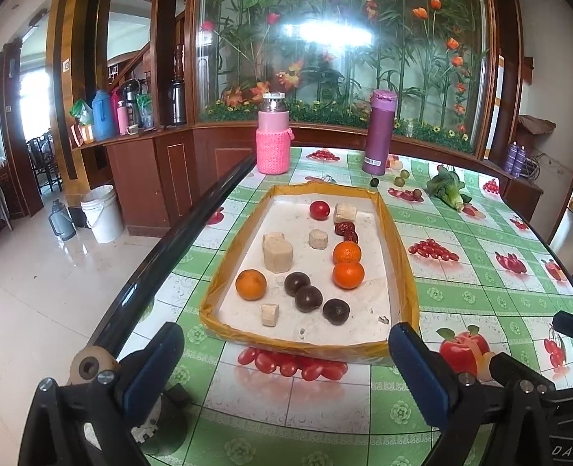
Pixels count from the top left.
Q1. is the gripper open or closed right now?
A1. it's open.

Q2. From this vantage point, how far off is the red tomato @ (319, 210)? Answer in a sentence.
A2. Along the camera's viewing axis, the red tomato @ (319, 210) is 15.1 inches out.

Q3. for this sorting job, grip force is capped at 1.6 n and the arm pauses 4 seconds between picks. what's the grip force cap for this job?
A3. 1.6 n

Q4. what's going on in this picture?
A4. a black gripper is facing a table with a fruit-patterned green and white cover, where a shallow tray holds round fruit-like items and pale blocks, with bottles and some greens nearby.

Q5. Could you check which is nearer to the camera, the point at (124, 225) or the pink knitted bottle @ (273, 138)? Answer in a sentence.
A5. Between the point at (124, 225) and the pink knitted bottle @ (273, 138), the one more in the foreground is the pink knitted bottle @ (273, 138).

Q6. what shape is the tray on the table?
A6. it's roughly rectangular with rounded corners.

